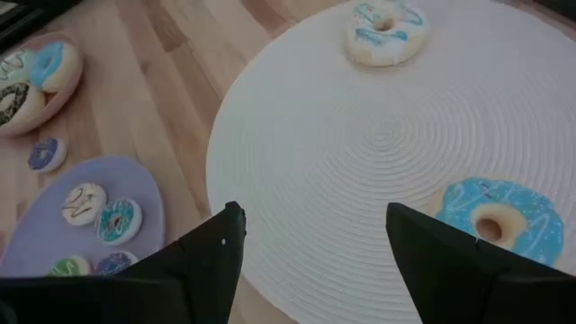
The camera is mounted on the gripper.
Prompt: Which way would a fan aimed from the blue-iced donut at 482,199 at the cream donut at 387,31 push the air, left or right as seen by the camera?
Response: Left

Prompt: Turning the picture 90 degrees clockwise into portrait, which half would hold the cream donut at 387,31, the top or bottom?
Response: Bottom

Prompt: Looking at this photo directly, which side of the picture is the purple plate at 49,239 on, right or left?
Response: Left

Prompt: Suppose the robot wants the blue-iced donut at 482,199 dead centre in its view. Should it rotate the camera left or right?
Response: Right

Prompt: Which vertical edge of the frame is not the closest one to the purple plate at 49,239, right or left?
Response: Right

